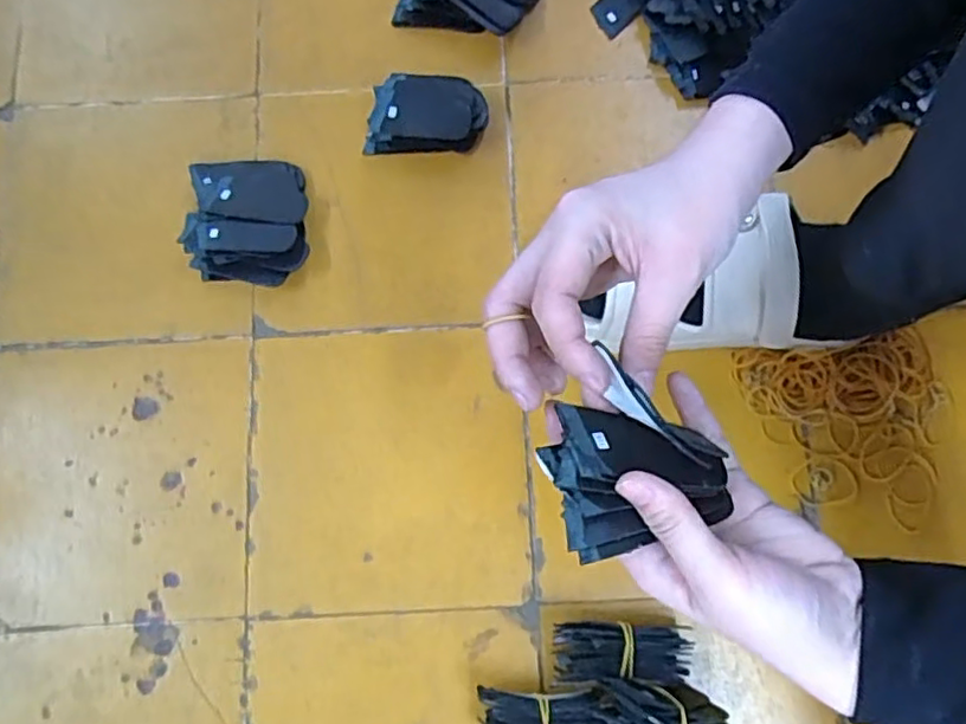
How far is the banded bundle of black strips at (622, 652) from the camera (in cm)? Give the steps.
Endpoints: (552, 652), (692, 652)
Actual size ≈ 9.3 cm
Size in pixels = 692 − 552 = 140 px
Focal length ≈ 720 px
Depth = focal length × actual size ÷ size in pixels = 720 × 9.3 ÷ 140 = 47.8 cm
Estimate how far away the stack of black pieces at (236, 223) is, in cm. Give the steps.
Endpoints: (177, 239), (306, 239)
Actual size ≈ 9.9 cm
Size in pixels = 306 − 177 = 129 px
Depth = focal length × actual size ÷ size in pixels = 720 × 9.9 ÷ 129 = 55.3 cm
